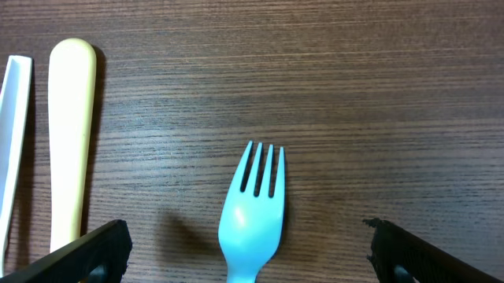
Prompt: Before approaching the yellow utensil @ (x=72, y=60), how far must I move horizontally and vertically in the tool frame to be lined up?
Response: left 8.7 centimeters, up 5.4 centimeters

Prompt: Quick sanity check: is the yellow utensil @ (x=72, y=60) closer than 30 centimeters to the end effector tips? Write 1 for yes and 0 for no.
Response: 1

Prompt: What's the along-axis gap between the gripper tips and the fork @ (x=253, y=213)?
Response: 1.4 centimeters

